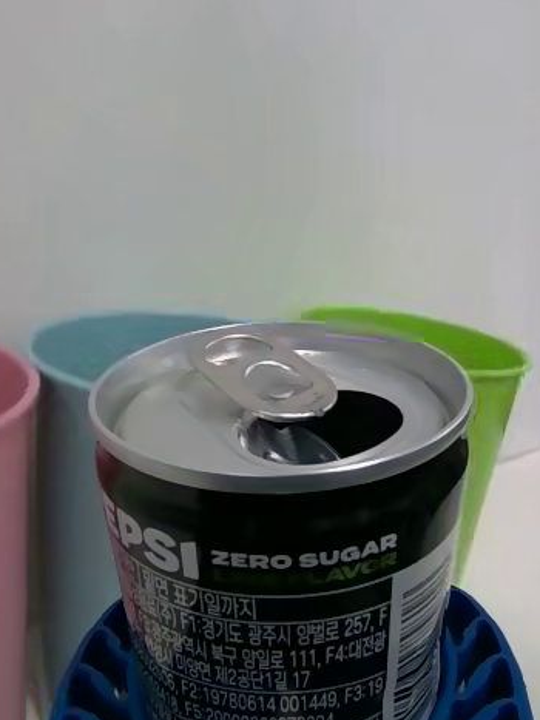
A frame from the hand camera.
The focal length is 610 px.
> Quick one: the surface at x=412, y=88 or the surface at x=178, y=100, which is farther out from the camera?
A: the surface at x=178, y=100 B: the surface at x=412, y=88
B
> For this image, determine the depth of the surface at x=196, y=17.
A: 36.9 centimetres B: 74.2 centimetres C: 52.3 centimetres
A
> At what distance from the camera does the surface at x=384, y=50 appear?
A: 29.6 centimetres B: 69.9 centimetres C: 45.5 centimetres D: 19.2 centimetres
C
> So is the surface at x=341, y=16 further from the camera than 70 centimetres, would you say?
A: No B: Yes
A
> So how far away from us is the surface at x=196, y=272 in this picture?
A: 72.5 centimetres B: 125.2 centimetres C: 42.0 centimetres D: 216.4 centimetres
C
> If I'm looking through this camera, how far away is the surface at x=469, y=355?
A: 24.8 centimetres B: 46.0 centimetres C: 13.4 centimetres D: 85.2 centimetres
B
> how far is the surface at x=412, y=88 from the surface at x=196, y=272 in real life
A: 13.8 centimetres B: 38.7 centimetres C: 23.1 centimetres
C
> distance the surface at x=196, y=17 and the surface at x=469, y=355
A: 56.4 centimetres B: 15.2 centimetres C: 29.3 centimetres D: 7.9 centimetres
C
